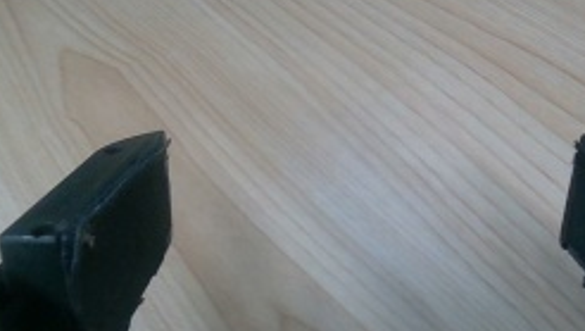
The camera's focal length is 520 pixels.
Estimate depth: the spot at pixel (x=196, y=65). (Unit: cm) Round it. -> 18 centimeters
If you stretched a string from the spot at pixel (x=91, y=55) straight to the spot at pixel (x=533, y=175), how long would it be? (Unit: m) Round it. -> 0.16 meters
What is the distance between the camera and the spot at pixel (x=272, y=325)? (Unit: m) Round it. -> 0.13 meters
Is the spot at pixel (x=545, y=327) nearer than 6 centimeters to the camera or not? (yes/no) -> no
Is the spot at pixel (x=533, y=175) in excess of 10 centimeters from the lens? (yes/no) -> yes
